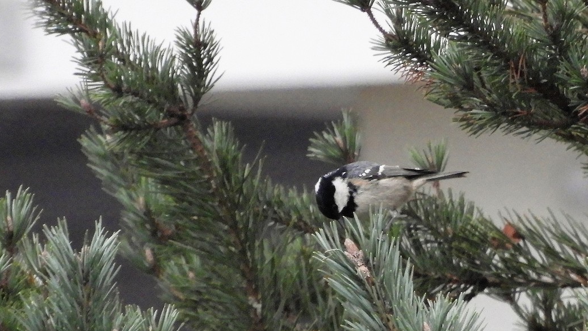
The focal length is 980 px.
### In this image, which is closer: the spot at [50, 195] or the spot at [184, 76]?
It's the spot at [184, 76].

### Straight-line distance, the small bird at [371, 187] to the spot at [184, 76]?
Roughly 23.5 cm in a straight line.

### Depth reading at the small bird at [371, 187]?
Its depth is about 69.3 cm.

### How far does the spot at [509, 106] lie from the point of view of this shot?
It's about 45.0 cm away.

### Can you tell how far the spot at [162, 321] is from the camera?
The depth is 41.9 cm.

